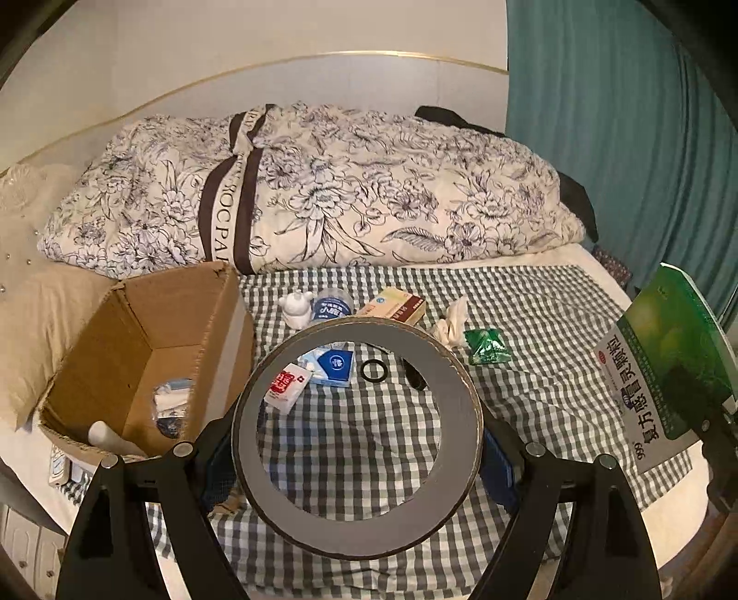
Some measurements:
Q: Roughly how far is the white figurine near (295, 310) from the green packet near (487, 346) in the actual scene?
A: The vector from the white figurine near (295, 310) to the green packet near (487, 346) has a length of 287 millimetres.
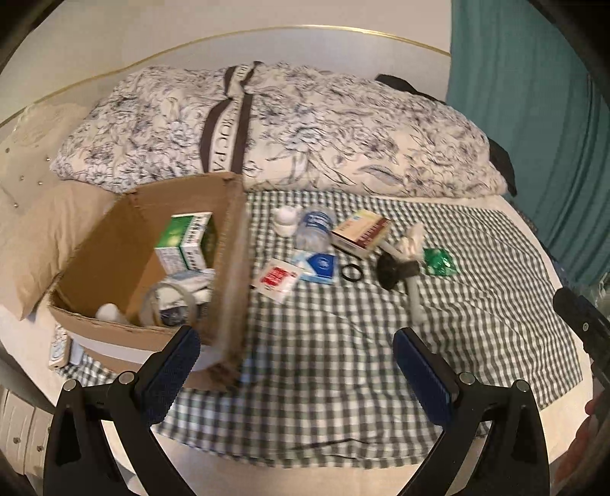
Q: Roughly how far is the red sachet near (276, 279) from the floral duvet near (305, 126) in the actual scene?
A: The vector from the red sachet near (276, 279) to the floral duvet near (305, 126) has a length of 401 millimetres.
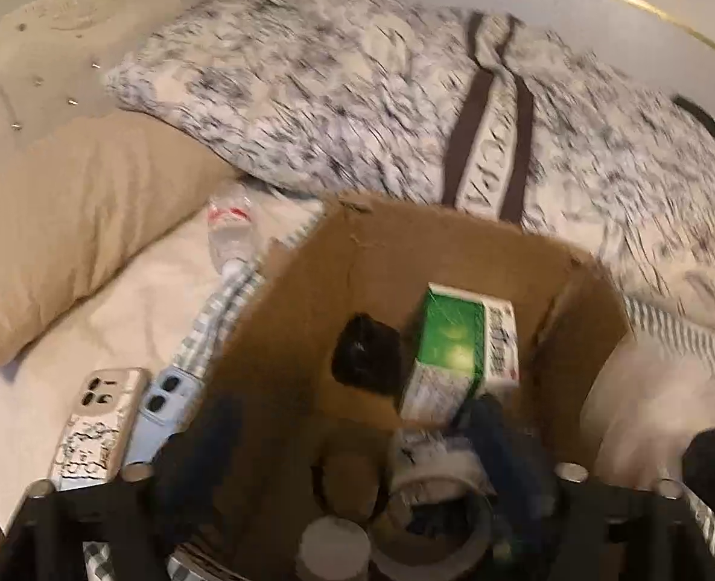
Q: Roughly how far is the small white round lid near (333, 551) from the flowery quilt near (368, 87) in the actual scene?
A: The vector from the small white round lid near (333, 551) to the flowery quilt near (368, 87) has a length of 539 millimetres.
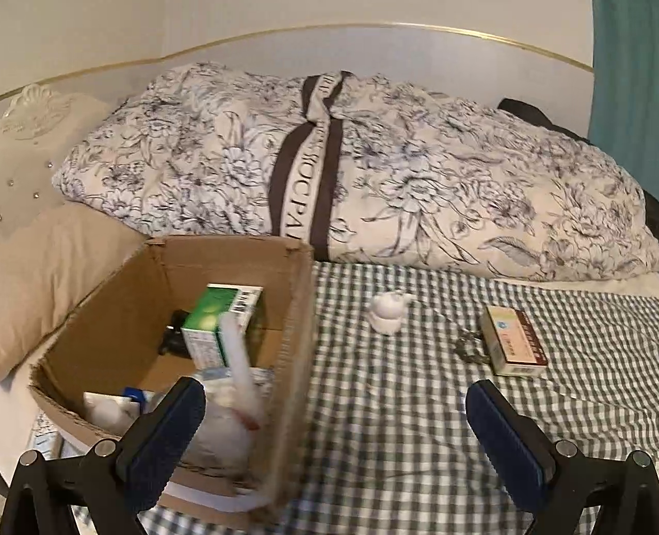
Q: Roughly how far is the checked cloth near (399, 453) from the green box near (221, 322) in the actual scene?
A: The vector from the checked cloth near (399, 453) to the green box near (221, 322) has a length of 227 millimetres.
